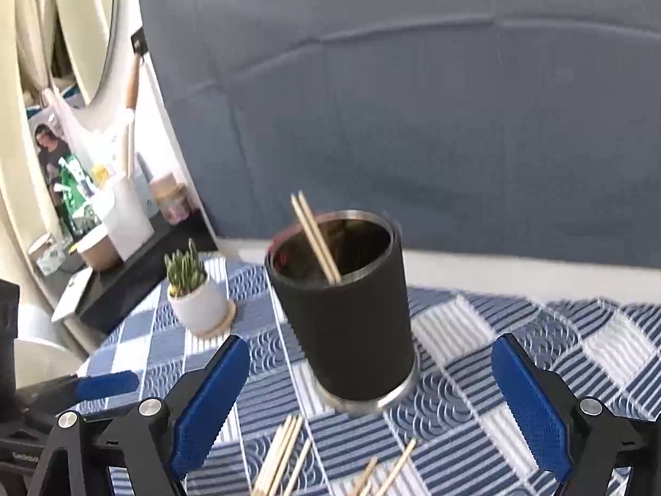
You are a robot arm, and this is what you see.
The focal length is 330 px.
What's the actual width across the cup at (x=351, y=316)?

Around 9.7cm across.

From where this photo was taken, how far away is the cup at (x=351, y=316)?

Estimated at 22.8cm.

